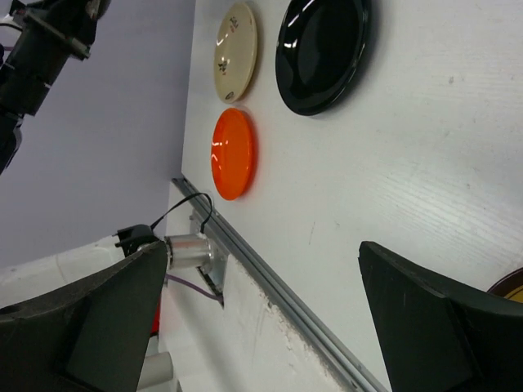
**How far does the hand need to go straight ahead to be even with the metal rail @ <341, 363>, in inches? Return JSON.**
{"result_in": 0.5}

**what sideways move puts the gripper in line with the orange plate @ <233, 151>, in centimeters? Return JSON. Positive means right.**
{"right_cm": -4.9}

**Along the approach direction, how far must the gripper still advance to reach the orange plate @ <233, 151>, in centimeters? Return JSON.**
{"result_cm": 33.6}

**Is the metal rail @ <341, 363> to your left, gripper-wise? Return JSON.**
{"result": false}

